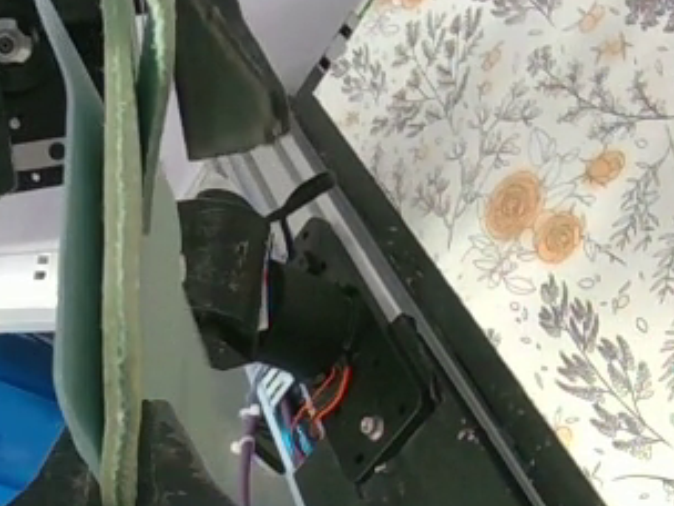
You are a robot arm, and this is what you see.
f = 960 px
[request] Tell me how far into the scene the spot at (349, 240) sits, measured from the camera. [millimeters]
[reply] 649 mm
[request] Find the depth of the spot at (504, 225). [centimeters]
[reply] 54.5 cm
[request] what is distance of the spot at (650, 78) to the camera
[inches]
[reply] 19.9 in
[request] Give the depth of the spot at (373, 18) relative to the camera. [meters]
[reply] 0.732 m
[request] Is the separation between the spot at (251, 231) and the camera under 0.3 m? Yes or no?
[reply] no
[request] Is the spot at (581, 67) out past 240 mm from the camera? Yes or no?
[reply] yes
